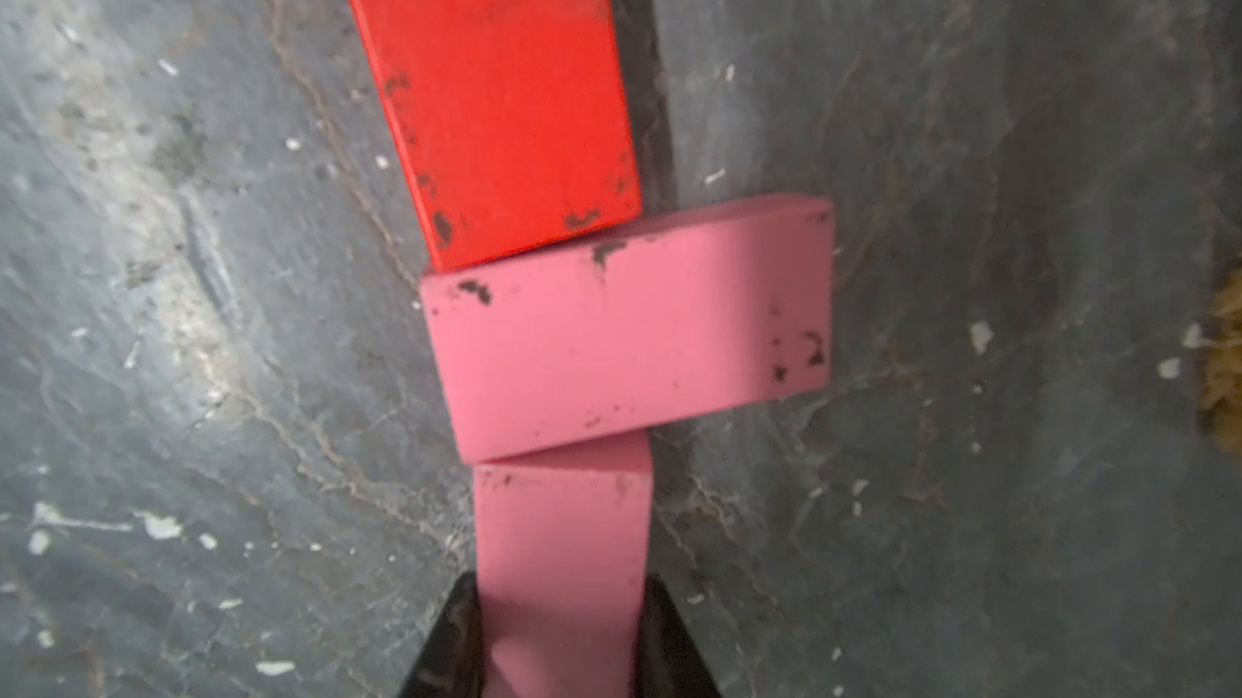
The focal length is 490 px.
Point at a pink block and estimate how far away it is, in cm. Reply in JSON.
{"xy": [562, 505], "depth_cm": 7.9}
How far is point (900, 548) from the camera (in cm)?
11.5
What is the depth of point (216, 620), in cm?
9.6
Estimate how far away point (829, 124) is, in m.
0.083
